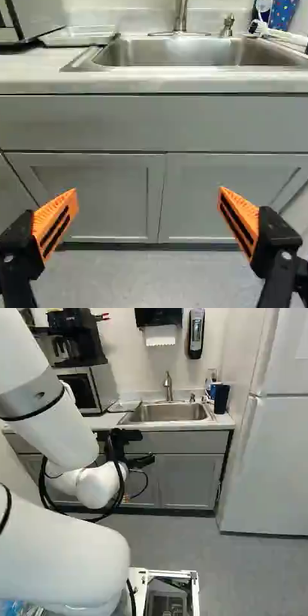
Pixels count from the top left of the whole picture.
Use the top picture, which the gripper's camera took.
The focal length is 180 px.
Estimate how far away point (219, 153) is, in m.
0.47
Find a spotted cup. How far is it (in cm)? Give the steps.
Location: (283, 10)
Opposite edges: (271, 7), (294, 12)
Size in pixels = √((294 − 271)² + (12 − 7)²) = 24 px
True size ≈ 8.2 cm
Depth = focal length × true size ÷ size in pixels = 180 × 8.2 ÷ 24 = 61.5 cm
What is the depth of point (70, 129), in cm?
42.7
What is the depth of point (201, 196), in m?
0.56
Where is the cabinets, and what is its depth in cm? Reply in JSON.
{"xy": [237, 122], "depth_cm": 41.7}
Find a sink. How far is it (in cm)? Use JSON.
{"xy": [199, 54], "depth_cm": 74.0}
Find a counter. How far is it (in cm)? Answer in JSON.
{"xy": [12, 70], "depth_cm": 39.7}
